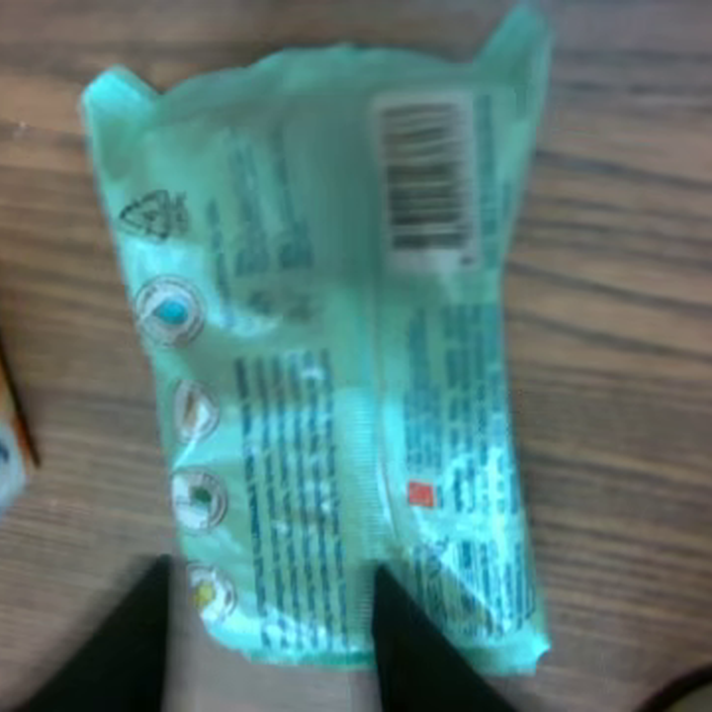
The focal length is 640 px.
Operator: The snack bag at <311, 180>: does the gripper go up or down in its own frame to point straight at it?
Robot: Up.
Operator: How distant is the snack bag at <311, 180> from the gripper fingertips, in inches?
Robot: About 2.5 inches.
